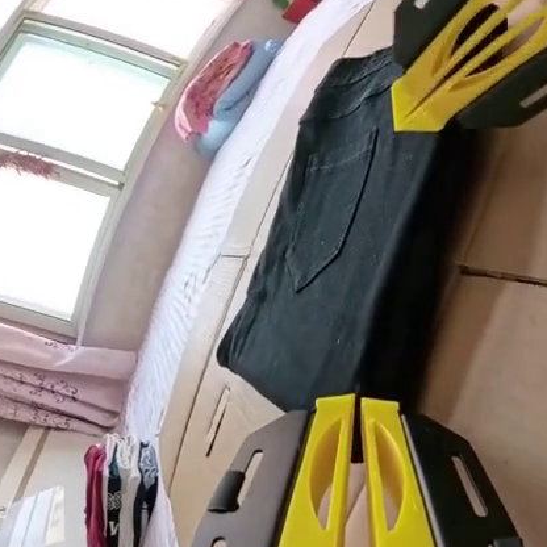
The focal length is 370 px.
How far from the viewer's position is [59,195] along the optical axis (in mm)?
2651

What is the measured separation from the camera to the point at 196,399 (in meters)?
0.71

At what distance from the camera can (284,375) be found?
1.068ft

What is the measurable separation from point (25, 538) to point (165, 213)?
208.2 centimetres

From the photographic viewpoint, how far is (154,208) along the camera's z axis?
260.0cm

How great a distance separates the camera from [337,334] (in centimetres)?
27.0

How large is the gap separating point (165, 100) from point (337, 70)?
102.97 inches

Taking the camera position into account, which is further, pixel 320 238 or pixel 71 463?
pixel 71 463

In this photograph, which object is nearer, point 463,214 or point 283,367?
point 463,214

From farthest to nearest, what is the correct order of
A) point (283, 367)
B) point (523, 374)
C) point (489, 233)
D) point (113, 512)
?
1. point (113, 512)
2. point (283, 367)
3. point (489, 233)
4. point (523, 374)

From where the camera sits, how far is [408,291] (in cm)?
23.3

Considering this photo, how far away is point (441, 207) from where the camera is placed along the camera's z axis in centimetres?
23.9

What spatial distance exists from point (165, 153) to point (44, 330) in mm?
1503

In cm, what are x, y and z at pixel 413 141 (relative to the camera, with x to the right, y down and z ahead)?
(9.7, -10.2, 26.3)

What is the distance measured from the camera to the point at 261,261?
49.1 centimetres

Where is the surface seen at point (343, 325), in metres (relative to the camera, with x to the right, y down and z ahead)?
(0.051, 0.037, 0.266)

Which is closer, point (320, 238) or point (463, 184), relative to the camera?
point (463, 184)

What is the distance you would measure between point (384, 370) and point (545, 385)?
0.325 ft

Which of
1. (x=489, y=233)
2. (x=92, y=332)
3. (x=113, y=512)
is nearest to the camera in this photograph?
(x=489, y=233)

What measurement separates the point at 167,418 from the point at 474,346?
906 mm

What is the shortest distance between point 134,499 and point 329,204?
0.98m

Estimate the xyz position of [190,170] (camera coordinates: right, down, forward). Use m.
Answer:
(-0.583, -0.733, 2.634)

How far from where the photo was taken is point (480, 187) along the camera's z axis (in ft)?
0.80
